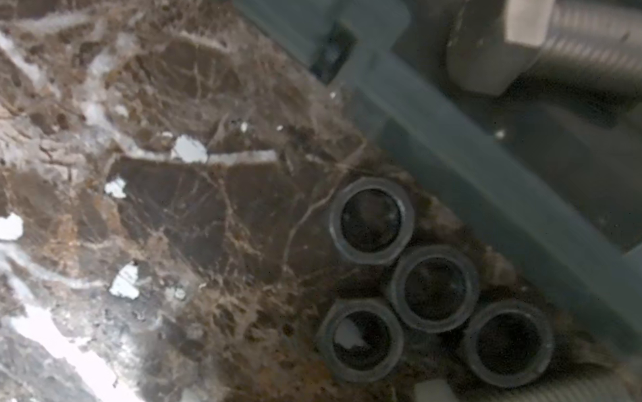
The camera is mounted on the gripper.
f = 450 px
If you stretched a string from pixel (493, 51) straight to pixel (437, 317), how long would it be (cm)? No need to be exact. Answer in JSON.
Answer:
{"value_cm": 6}
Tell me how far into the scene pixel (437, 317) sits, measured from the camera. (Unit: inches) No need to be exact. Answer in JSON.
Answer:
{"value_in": 5}
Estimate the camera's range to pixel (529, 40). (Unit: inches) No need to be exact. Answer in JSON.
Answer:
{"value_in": 4}
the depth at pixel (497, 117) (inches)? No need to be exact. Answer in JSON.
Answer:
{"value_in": 5}
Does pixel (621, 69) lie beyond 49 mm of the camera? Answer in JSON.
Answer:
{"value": true}
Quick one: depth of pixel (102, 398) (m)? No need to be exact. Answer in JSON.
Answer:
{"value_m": 0.12}
